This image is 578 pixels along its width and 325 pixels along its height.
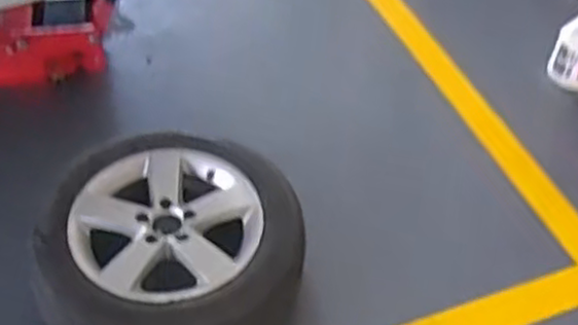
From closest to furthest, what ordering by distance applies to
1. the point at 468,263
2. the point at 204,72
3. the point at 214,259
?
the point at 214,259 < the point at 468,263 < the point at 204,72

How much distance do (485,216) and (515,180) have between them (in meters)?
0.133

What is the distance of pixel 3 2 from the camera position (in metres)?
1.603

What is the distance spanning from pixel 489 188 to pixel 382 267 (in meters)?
0.374

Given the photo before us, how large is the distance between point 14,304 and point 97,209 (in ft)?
1.482

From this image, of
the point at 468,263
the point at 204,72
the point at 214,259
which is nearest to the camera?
the point at 214,259

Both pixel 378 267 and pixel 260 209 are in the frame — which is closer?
pixel 260 209

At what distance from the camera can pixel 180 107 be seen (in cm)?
220.7

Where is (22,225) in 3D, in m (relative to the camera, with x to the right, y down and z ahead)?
(-0.689, 0.163, 1.942)

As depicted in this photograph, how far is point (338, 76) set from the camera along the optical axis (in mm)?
2418

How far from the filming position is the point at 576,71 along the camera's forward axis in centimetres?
220.1

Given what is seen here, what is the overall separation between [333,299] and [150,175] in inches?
22.08

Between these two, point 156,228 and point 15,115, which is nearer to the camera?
point 156,228

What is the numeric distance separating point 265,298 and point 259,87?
91.4cm

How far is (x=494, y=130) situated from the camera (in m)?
2.116

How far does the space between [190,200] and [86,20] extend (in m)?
0.719

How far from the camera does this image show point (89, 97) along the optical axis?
2097mm

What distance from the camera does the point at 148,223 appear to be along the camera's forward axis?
1.631 meters

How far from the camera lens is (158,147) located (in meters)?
1.808

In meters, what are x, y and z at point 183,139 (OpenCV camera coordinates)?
(-0.252, -0.055, 1.807)

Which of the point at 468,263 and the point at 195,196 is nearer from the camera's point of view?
the point at 195,196

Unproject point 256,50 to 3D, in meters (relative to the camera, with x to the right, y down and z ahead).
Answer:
(-0.103, -0.355, 2.420)

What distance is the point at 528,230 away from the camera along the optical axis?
194.2 centimetres
